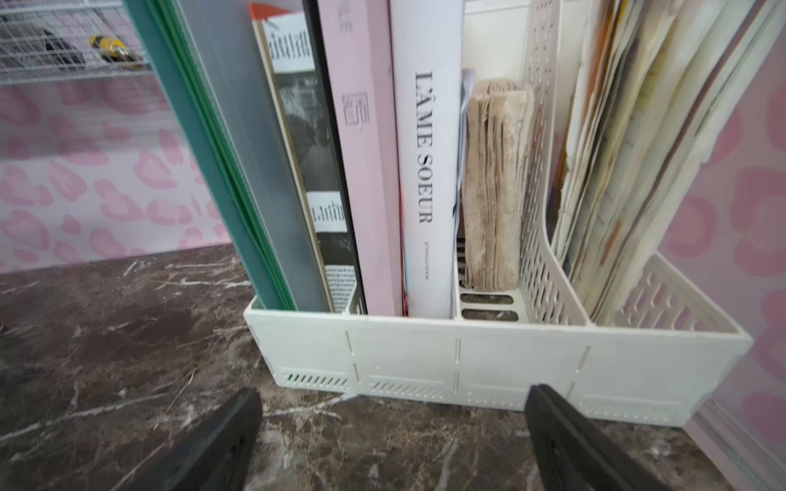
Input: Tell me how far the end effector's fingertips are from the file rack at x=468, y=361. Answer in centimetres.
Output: approx 12.0 centimetres
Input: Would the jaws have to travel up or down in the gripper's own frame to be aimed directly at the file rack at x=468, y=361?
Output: down
